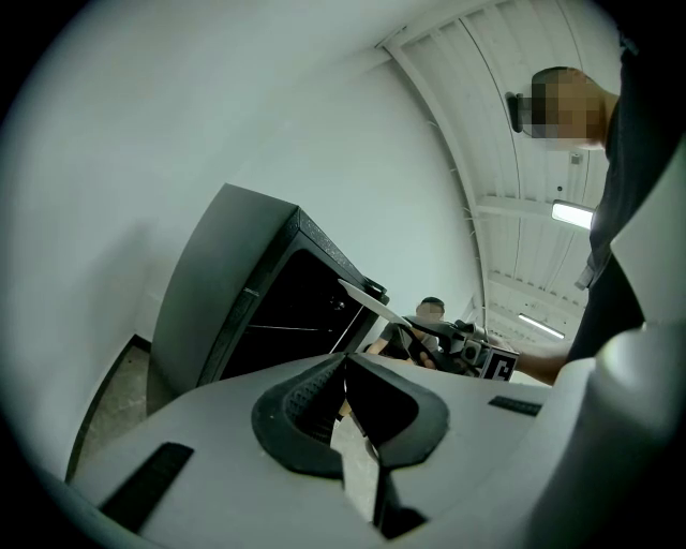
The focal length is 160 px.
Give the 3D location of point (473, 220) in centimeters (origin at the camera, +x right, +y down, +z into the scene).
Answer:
(191.9, -80.3, 196.5)

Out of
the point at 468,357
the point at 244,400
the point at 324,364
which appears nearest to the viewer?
the point at 244,400

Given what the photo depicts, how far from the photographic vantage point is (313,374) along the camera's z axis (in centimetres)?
7.4

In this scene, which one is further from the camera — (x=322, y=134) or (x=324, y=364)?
(x=322, y=134)

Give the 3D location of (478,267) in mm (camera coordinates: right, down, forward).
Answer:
(2790, -140, 2791)

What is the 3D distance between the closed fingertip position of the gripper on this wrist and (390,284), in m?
1.406

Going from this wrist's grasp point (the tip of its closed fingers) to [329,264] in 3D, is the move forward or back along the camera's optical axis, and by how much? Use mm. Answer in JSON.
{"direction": "forward", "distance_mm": 165}

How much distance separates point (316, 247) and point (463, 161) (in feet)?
7.704

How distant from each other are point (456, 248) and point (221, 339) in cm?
254.1

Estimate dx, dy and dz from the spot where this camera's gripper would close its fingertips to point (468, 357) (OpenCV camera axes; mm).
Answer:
(185, 76, 87)

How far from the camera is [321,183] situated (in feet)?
2.891

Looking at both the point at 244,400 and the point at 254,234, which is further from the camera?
the point at 254,234

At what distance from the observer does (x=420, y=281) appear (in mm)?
1703

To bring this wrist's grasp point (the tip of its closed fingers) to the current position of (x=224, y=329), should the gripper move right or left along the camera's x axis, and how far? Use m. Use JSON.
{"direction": "left", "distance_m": 0.165}

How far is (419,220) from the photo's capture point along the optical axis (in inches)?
56.44

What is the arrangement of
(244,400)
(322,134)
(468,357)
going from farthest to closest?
(322,134) → (468,357) → (244,400)

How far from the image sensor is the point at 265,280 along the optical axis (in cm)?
19.3

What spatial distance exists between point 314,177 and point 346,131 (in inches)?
16.23

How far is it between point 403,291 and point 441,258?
736mm

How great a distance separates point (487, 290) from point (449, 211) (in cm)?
242.3

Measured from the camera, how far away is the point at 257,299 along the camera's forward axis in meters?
0.194

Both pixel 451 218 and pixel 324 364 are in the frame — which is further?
pixel 451 218

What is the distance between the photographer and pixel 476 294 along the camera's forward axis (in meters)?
3.196

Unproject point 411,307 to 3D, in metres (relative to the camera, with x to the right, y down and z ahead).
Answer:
(0.764, 0.377, 1.748)

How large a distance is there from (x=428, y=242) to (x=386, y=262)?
25.20 inches

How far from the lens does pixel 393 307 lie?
1.579m

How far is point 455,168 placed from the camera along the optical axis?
1.568 meters
